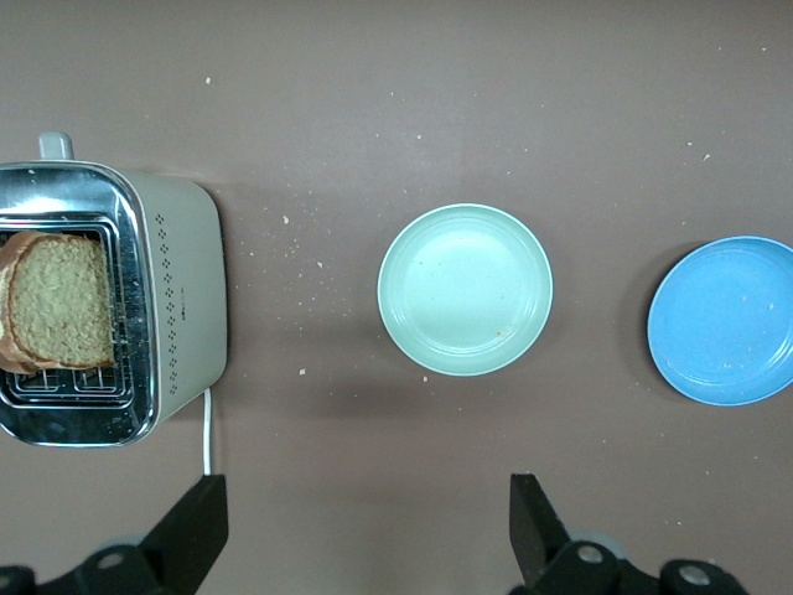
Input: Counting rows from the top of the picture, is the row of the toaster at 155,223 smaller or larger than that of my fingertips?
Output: smaller
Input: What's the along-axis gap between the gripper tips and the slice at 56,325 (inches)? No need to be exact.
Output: around 8in
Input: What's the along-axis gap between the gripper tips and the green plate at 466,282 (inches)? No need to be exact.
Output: around 16in
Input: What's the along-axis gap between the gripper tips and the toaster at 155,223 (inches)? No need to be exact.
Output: around 10in
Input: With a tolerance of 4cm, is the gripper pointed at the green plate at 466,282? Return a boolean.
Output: false
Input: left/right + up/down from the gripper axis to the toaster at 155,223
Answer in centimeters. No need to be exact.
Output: 20cm left, then 11cm up
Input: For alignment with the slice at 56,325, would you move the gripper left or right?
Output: left
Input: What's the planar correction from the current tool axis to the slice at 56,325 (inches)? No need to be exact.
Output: 10in left, then 1in up
